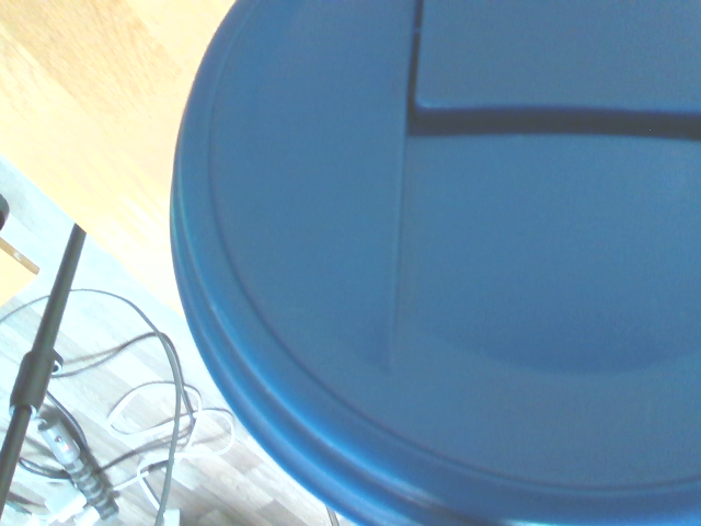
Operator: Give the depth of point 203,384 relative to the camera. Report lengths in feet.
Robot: 5.8 ft
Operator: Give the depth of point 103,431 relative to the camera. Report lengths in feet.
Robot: 6.0 ft
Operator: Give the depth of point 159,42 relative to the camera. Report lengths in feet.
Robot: 1.1 ft
